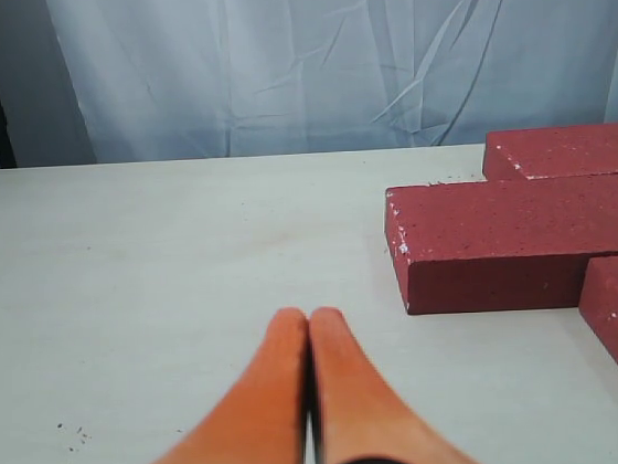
> What's the spatial distance between the spot at (116, 281) and the brick at (502, 242)? Use m.
0.32
> What's nearer the camera in this picture, the spot at (116, 281) or the brick at (502, 242)?
brick at (502, 242)
> How far is the spot at (128, 198) from where the picture was taken? Use m.
0.61
> How far away from the viewer does the spot at (174, 59) sit? Use m.
0.68
> What depth would a depth sensor at the camera report for the spot at (419, 339)? Use m.
0.40
> Tell me the distance from the camera to the spot at (308, 87). Use m.
0.70
> What distance separates the spot at (160, 148) from the camera? Use m.
0.74
